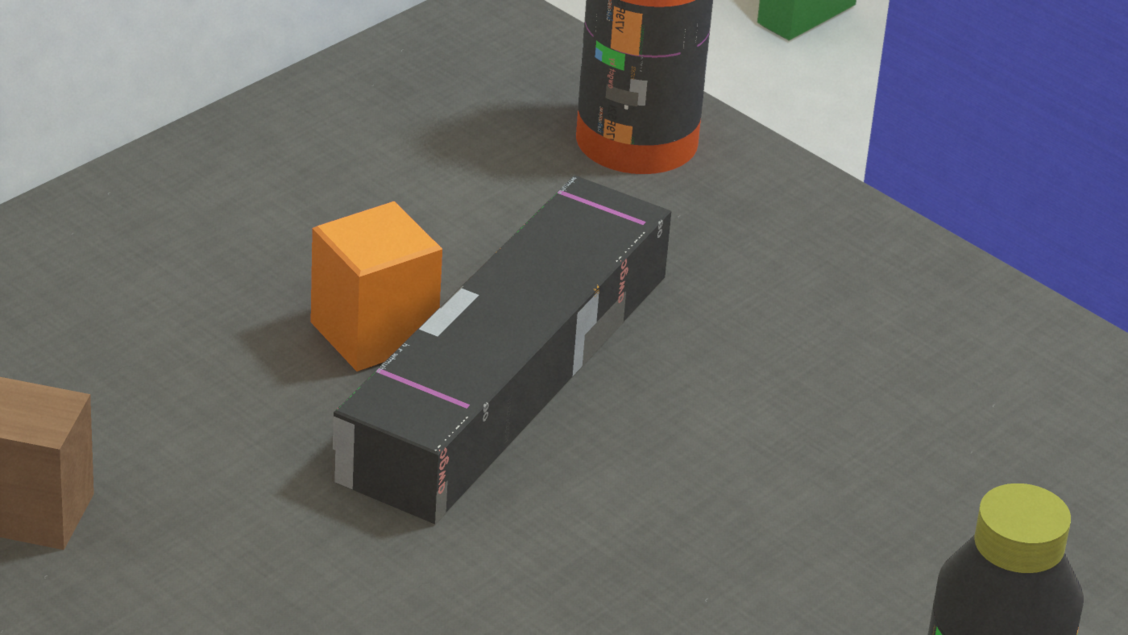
Farther one, the surface at (1058, 621) or the box at (499, 349)?

The box at (499, 349)

How far back from the lens is the block at (373, 282) in feet?

4.2 feet

Length of the straight line joining the box at (499, 349) and the block at (373, 282) in feet?

0.2 feet

